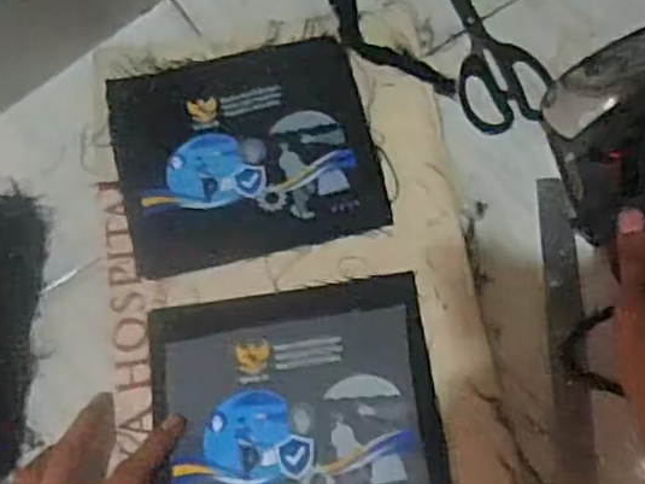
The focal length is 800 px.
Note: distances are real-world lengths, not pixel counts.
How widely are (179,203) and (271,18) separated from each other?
0.174 meters

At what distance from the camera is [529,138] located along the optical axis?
23.52 inches

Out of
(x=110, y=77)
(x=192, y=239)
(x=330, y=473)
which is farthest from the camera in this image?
(x=110, y=77)

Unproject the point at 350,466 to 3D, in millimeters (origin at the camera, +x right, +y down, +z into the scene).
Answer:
(18, 140, 505)

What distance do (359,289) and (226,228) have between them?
10.3cm

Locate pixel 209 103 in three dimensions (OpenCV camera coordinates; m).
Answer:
(-0.082, -0.103, 0.609)

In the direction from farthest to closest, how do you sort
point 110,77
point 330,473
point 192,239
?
point 110,77 > point 192,239 > point 330,473

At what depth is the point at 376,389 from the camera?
1.703ft

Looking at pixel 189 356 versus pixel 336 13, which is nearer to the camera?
pixel 189 356

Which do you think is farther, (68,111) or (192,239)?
(68,111)

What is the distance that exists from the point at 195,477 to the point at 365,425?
0.109m

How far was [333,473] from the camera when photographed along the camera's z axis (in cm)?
50.5

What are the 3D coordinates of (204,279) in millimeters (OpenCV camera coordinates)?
(-78, 25, 561)

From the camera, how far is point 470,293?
0.537 m

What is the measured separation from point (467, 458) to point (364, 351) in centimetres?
9.4

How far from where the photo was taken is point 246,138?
1.952 feet

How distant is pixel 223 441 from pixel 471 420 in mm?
157

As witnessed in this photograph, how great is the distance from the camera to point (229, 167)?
587mm

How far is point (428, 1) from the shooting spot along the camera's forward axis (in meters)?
0.644

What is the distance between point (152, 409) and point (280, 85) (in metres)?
0.251

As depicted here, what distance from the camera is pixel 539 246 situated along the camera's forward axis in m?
0.564

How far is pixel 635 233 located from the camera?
43.4 centimetres
